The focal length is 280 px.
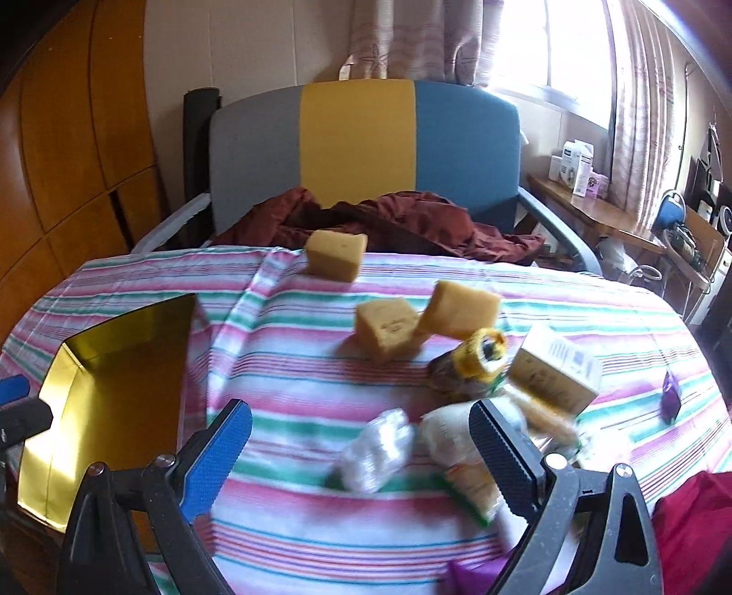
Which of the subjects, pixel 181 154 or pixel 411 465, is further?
pixel 181 154

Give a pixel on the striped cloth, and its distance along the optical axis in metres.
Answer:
(298, 366), 0.277 metres

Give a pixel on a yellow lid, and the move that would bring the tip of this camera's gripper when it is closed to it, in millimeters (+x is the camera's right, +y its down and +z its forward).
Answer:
(485, 355), offset (104, -6, 87)

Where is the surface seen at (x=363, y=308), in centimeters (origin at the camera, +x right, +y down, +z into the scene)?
(0.5, -1.1, 28.8)

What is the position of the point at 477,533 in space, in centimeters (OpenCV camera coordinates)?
(8.9, 16.1, 15.2)

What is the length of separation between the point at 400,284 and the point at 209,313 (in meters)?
0.265

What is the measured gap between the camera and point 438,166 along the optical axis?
778 millimetres

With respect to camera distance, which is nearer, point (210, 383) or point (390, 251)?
point (210, 383)

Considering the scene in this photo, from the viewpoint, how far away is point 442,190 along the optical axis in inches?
32.12

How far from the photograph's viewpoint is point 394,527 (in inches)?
6.42

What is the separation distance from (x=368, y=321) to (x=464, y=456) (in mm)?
155

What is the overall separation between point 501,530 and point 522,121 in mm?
1369

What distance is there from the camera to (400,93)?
2.223 feet

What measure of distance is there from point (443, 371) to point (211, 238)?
1079 millimetres

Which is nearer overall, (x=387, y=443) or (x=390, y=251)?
(x=387, y=443)

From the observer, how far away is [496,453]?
8.1cm

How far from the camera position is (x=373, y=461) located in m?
0.179

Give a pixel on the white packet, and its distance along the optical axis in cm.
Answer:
[446, 435], 17.9 cm

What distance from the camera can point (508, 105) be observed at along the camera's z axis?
2.136 ft

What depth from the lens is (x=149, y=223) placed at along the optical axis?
1.045m
